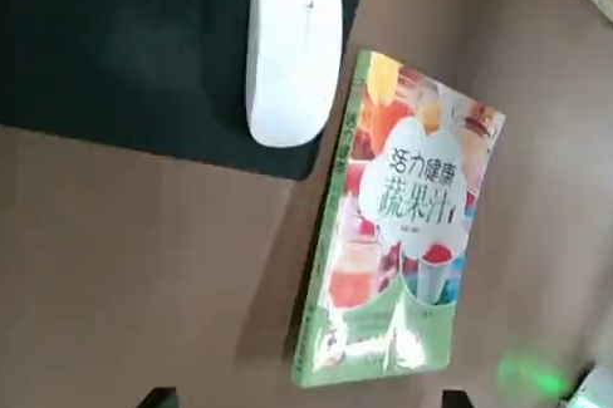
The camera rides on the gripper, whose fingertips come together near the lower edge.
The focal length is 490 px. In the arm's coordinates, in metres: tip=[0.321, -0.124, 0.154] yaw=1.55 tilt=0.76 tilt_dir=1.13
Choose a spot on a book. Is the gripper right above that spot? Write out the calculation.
Book: pixel (416, 143)
Going straight down, the gripper lands at: (135, 244)
Error right in the image ≈ 0.219 m
Error up in the image ≈ 0.026 m
Image right, in the arm's axes = (cos(yaw), sin(yaw)) = (cos(1.55), sin(1.55)) = (0.021, 1.000)
Image up, in the arm's axes = (-sin(yaw), cos(yaw)) = (-1.000, 0.021)
Move = error right × image right + error up × image up = 0.219 × (0.021, 1.000) + 0.026 × (-1.000, 0.021) = (-0.021, 0.220) m
New position = tip + move = (0.321, -0.124) + (-0.021, 0.220) = (0.300, 0.096) m
Distance to move = √((-0.021)² + 0.220²) = 0.221 m
Lined up (within 0.02 m)? 0.221 ≥ 0.02, so no
